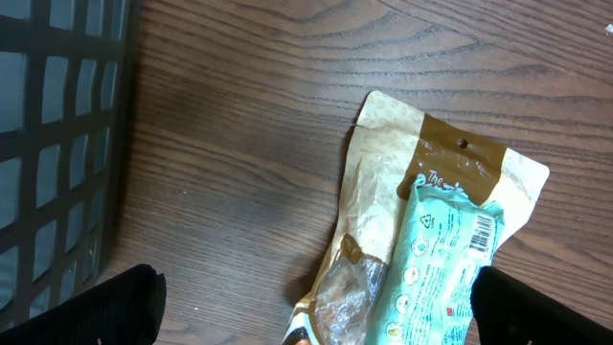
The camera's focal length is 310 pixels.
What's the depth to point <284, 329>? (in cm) 27.2
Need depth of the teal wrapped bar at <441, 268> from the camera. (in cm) 20.5
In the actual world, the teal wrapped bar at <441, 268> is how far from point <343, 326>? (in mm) 80
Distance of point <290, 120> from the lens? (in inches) 8.8
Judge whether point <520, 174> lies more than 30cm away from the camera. No
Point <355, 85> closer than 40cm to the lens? Yes
